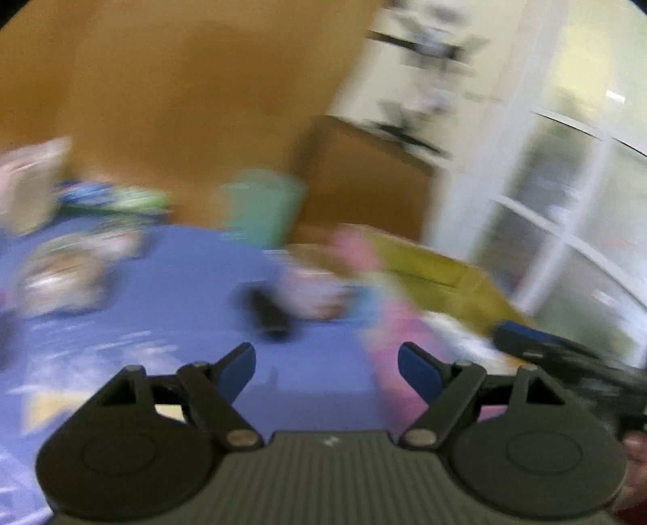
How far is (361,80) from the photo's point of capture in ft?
1.498

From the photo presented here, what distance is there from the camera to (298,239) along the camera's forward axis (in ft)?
1.740

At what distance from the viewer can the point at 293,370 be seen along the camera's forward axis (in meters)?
0.250

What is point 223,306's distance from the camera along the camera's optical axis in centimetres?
28.5

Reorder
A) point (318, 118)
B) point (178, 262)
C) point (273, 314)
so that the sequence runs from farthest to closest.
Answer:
point (318, 118)
point (178, 262)
point (273, 314)

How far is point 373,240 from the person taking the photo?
1.506 ft

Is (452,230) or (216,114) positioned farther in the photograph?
(452,230)

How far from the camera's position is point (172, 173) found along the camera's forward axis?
409mm

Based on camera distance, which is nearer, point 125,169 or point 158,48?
point 158,48

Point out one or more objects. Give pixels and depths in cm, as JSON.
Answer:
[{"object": "gold tin", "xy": [441, 279], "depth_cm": 54.9}, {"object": "small tub", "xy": [311, 291], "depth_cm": 31.1}, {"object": "blue tablecloth", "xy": [194, 283], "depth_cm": 29.7}]

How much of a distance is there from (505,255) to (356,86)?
52.3 centimetres

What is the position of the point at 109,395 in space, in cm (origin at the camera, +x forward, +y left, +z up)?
(6.8, 6.7, -3.6)

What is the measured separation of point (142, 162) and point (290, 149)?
0.813 ft

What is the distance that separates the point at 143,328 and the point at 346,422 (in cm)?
18.5

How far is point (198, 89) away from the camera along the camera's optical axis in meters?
0.352

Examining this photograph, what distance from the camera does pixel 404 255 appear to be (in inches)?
19.65

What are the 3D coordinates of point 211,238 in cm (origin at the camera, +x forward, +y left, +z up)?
(40.3, 17.0, 5.5)

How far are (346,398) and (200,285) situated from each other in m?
0.187
